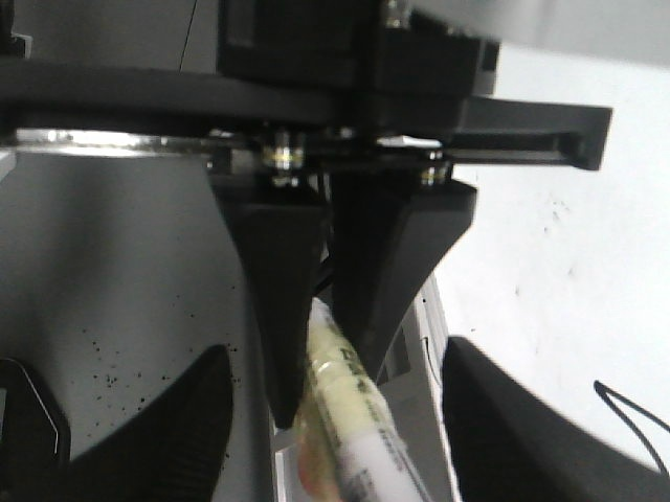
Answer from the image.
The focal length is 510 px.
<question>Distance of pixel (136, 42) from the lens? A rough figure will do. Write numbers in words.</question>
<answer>one thousand forty millimetres</answer>
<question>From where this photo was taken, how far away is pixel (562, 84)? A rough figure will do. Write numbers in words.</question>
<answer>three hundred seventy millimetres</answer>
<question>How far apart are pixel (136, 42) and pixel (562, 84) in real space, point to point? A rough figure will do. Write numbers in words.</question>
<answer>nine hundred twenty-four millimetres</answer>
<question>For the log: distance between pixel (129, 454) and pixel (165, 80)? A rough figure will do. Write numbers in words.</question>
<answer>sixty-five millimetres</answer>
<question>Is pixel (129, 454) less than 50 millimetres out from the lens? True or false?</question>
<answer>false</answer>
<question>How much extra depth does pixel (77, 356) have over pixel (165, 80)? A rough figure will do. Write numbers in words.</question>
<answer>nine hundred twenty-two millimetres</answer>
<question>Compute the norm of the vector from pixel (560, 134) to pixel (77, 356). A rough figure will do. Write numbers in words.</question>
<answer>one thousand eighty-four millimetres</answer>
